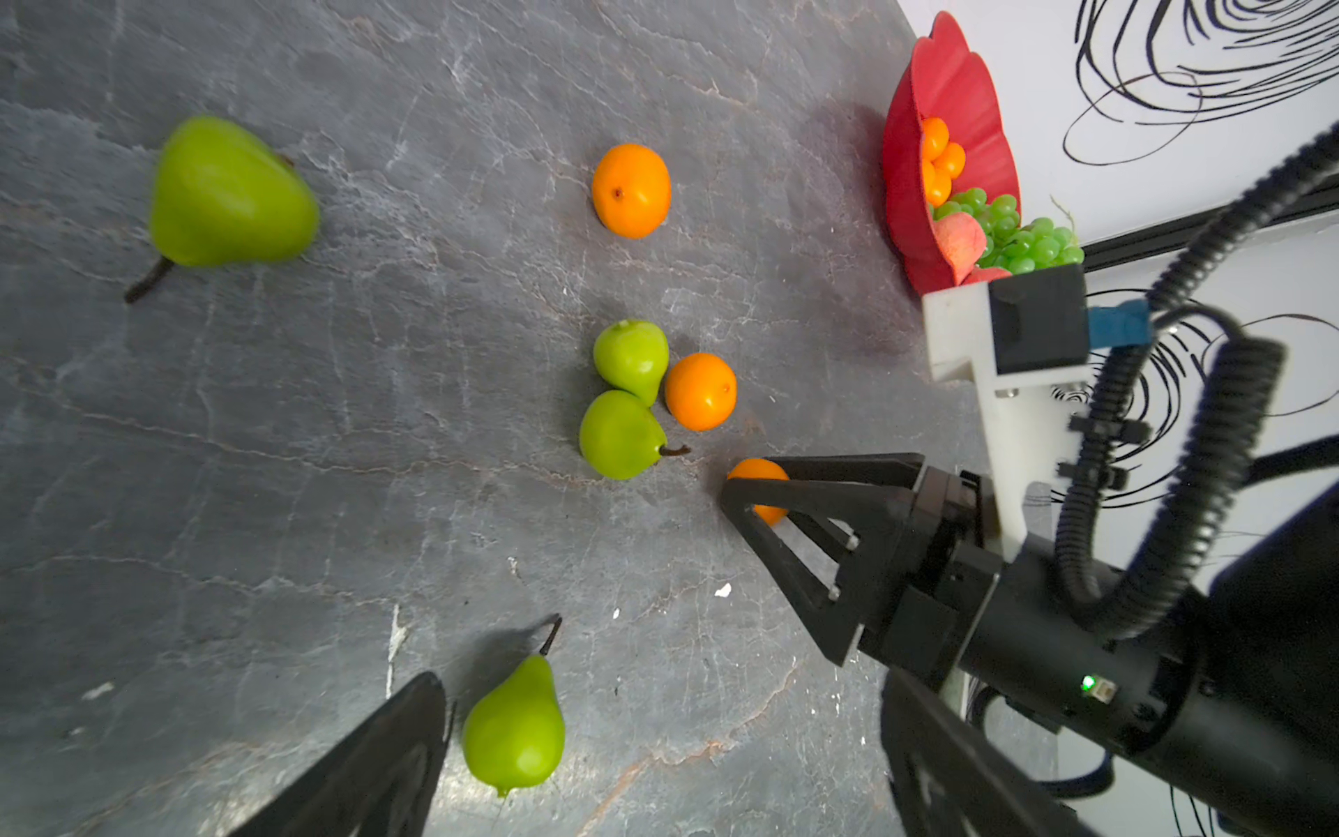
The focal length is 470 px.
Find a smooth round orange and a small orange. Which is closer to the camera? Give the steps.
Smooth round orange: at (630, 190), depth ≈ 18.5 cm
Small orange: at (950, 161), depth ≈ 41.4 cm
Depths: 18.5 < 41.4
Closer to the camera: smooth round orange
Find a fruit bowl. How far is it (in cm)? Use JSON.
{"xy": [946, 88], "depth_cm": 41.5}
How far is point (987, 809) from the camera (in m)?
0.06
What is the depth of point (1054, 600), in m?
0.16
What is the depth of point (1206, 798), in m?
0.14
